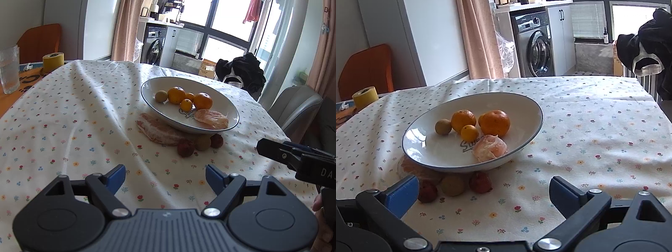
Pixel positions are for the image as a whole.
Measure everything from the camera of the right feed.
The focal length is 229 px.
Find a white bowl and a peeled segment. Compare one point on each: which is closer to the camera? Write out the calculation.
White bowl: pixel (525, 107), depth ≈ 34.9 cm
Peeled segment: pixel (490, 148), depth ≈ 26.1 cm
Comparison: 26.1 < 34.9
Answer: peeled segment
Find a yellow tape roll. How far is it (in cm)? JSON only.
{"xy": [364, 96], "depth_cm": 61.7}
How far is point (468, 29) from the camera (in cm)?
127.8
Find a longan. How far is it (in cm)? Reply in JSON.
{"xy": [452, 185], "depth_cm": 25.0}
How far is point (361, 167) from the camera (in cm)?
34.6
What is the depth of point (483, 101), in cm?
40.8
